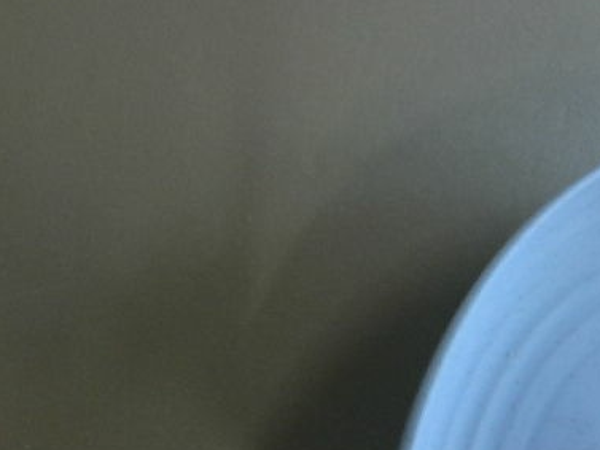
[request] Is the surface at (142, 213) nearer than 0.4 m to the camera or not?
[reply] yes
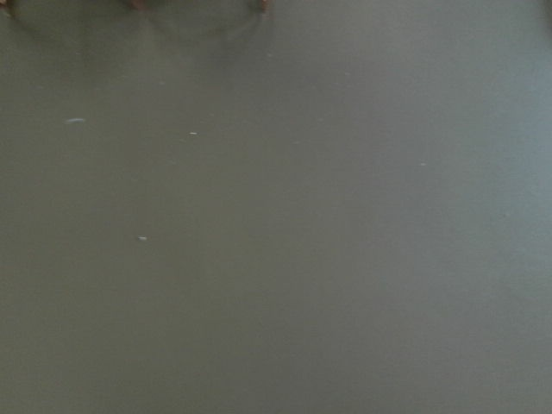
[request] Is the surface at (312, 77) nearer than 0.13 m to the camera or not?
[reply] no
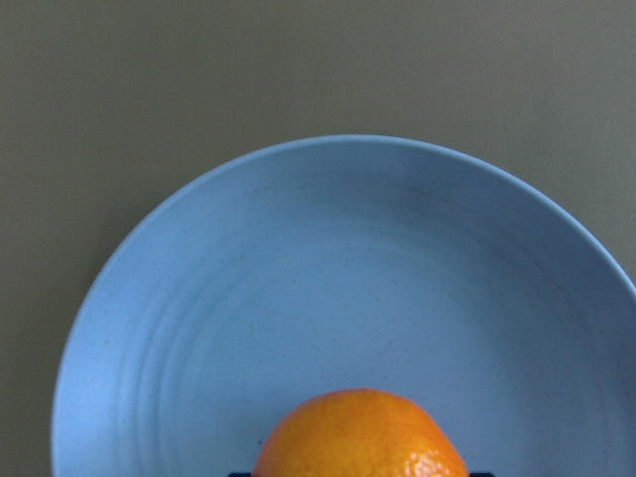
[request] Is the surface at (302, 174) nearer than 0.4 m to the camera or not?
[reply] yes
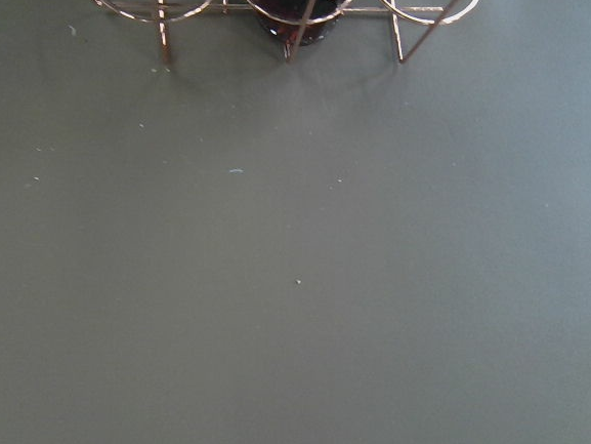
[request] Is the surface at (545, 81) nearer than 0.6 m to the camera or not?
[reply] yes
